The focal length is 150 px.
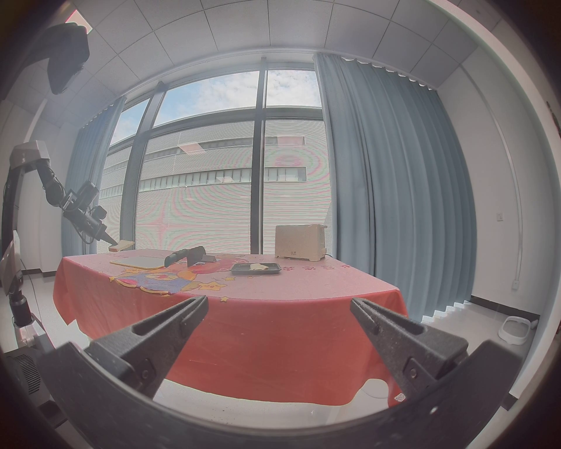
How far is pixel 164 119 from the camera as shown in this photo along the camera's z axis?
1301 millimetres

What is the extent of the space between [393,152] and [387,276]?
3.283ft

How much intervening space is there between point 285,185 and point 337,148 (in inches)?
18.95

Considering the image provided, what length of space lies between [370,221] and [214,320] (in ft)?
3.473

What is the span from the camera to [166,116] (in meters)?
1.300

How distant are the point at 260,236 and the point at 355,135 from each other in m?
1.037

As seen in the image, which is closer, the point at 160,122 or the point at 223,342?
the point at 223,342

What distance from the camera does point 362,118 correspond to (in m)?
1.017

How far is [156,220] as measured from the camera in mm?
1262

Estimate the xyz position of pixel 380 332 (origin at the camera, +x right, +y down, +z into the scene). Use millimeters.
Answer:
(55, 59, 64)

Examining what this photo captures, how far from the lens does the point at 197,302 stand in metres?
0.088

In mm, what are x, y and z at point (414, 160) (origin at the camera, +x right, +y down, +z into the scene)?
(1183, -573, 1015)

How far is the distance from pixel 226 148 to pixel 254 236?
84.1cm

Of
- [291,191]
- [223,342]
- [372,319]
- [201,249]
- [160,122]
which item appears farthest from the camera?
[160,122]

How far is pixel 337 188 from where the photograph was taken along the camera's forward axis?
100.0cm

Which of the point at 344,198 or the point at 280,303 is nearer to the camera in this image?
the point at 280,303

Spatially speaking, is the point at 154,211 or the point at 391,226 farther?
the point at 154,211

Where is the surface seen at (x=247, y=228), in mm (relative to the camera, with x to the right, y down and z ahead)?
(-259, 23, 1207)

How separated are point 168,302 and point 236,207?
1027mm

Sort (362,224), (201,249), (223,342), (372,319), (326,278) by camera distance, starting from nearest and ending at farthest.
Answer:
(372,319)
(223,342)
(326,278)
(201,249)
(362,224)

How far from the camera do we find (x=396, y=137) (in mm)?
1025

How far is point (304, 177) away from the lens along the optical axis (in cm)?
118.7

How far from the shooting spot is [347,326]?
24.8cm
